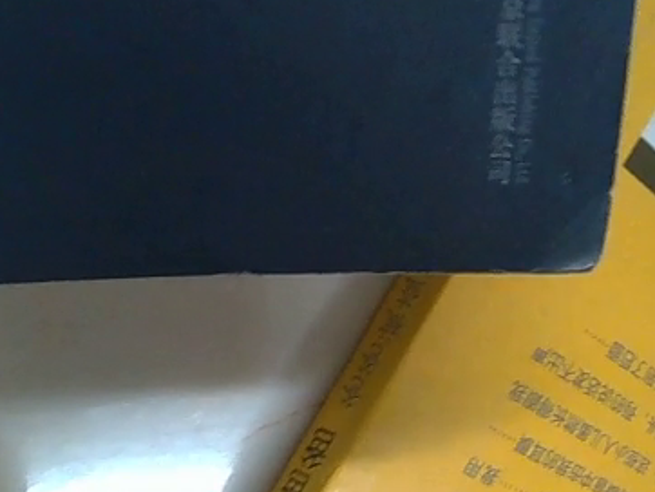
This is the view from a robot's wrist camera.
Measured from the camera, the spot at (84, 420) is 10 centimetres away.
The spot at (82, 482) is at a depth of 10 centimetres.
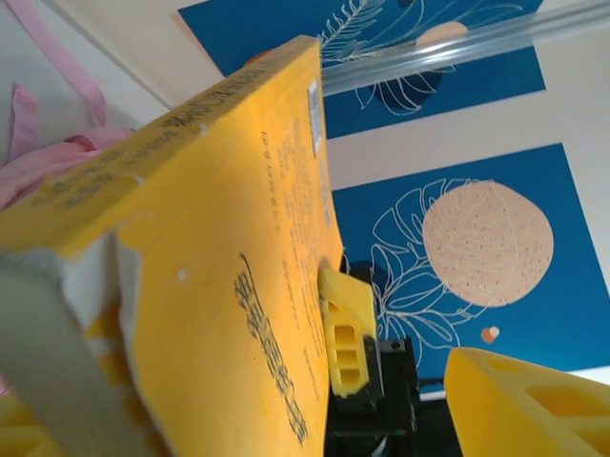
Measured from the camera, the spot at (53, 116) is 44 centimetres away.
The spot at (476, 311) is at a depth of 70 centimetres.
